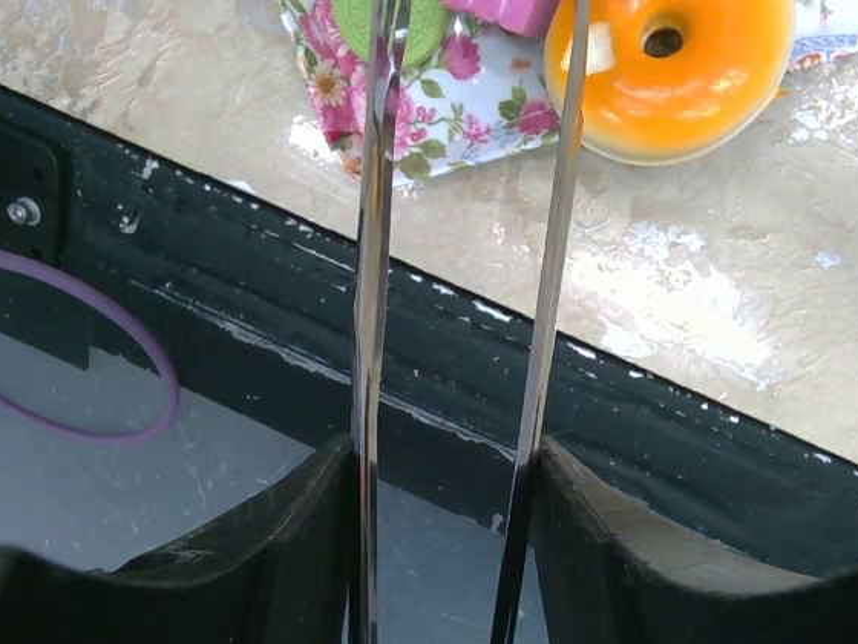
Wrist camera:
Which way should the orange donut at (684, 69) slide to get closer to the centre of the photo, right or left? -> Left.
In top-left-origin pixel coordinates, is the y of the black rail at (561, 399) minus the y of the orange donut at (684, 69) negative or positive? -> Positive.
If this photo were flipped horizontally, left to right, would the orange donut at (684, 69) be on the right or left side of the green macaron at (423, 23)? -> Left.
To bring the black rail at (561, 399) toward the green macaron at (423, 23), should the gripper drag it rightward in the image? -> No.
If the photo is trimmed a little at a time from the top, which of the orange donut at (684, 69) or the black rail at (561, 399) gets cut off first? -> The orange donut.
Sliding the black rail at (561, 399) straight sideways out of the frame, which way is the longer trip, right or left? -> Left.
